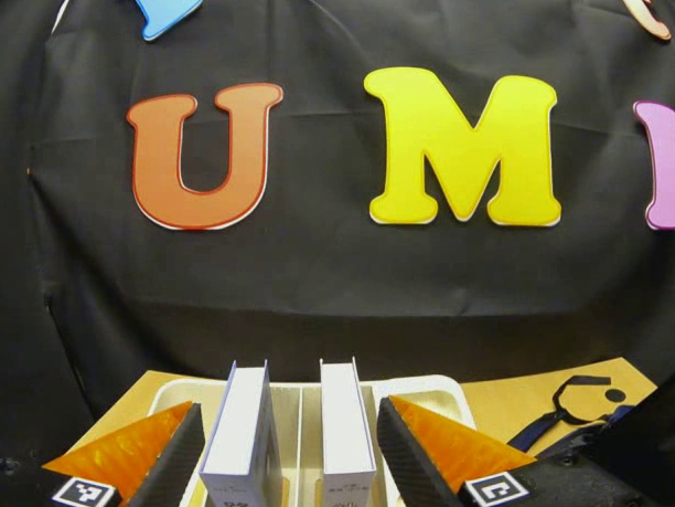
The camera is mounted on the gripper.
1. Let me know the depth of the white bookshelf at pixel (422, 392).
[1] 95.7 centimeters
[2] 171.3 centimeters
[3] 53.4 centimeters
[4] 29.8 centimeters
[4] 29.8 centimeters
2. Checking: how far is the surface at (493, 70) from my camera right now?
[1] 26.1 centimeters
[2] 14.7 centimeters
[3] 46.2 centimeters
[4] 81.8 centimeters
[3] 46.2 centimeters
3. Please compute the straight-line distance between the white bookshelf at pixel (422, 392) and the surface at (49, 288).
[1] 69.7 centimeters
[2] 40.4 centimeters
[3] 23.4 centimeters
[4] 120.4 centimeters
[1] 69.7 centimeters
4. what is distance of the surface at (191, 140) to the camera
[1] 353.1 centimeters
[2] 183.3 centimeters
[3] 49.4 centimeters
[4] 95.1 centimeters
[3] 49.4 centimeters
